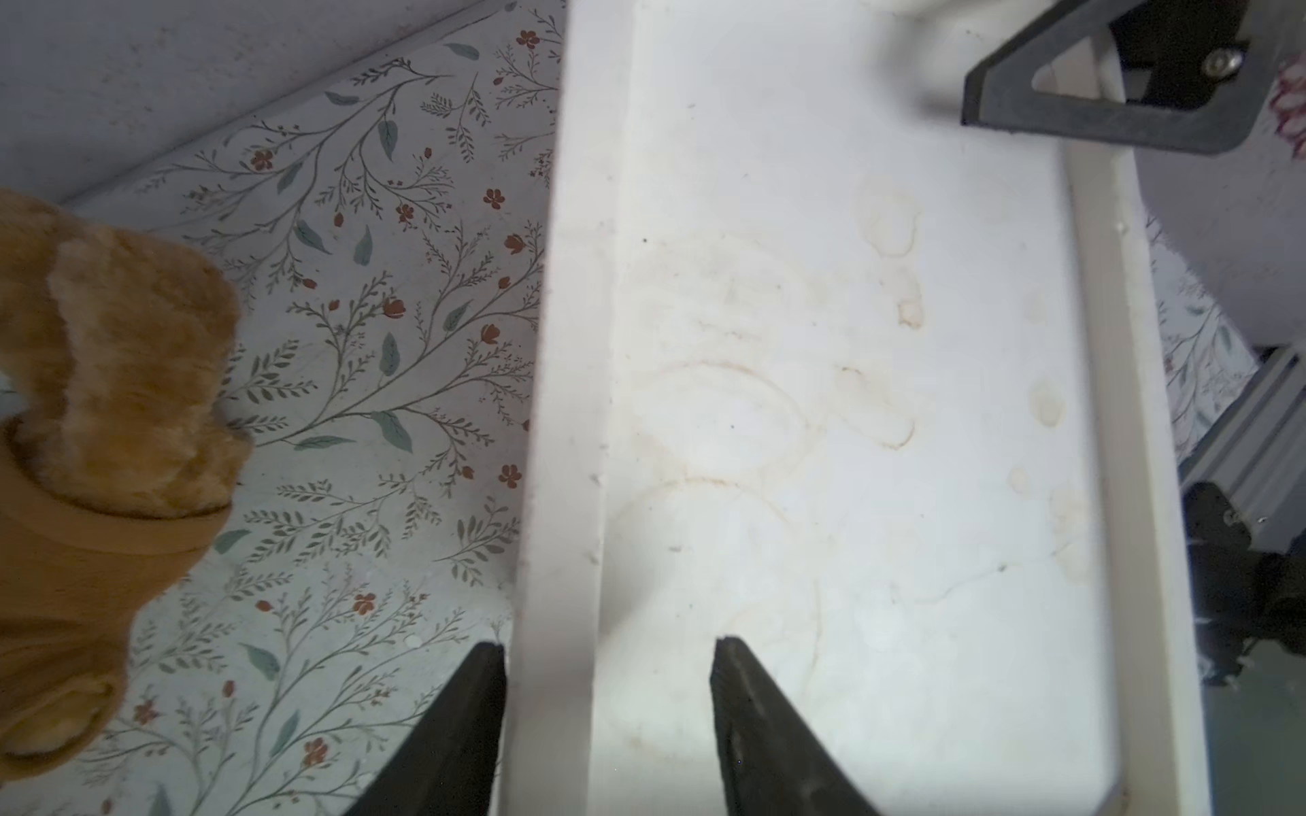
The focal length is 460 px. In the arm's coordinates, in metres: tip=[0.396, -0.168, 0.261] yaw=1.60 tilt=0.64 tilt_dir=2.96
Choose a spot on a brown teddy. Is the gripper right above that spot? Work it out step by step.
Brown teddy: at (120, 454)
Going straight down, the gripper lands at: (619, 647)
Offset right in the image ≈ -0.230 m
Offset up in the image ≈ 0.049 m
Image right, in the arm's axes = (cos(yaw), sin(yaw)) = (cos(1.60), sin(1.60)) = (-0.029, 1.000)
Image up, in the arm's axes = (-sin(yaw), cos(yaw)) = (-1.000, -0.029)
Move = offset right · image right + offset up · image up = -0.230 · (-0.029, 1.000) + 0.049 · (-1.000, -0.029) = (-0.042, -0.231) m
Target = tip + move = (0.396, -0.168) + (-0.042, -0.231) = (0.354, -0.399) m
Distance to move = √((-0.042)² + (-0.231)²) = 0.235 m
Lined up (within 0.02 m)? 0.235 ≥ 0.02, so no
